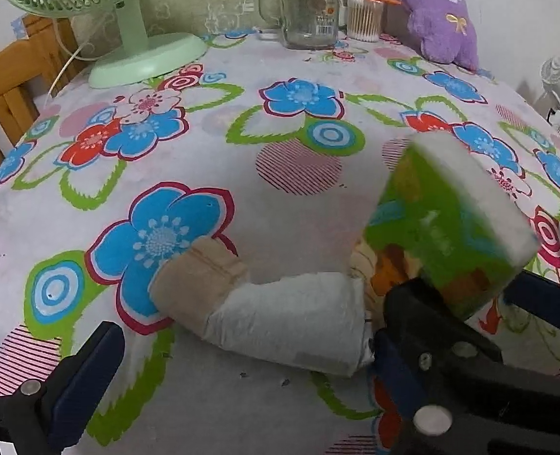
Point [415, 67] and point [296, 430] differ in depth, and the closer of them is point [296, 430].
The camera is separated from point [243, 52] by 0.340 m.
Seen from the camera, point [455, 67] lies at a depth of 0.361 m.
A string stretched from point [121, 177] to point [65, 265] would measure 0.074 m.
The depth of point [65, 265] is 0.137 m.
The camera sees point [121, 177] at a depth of 0.183 m.
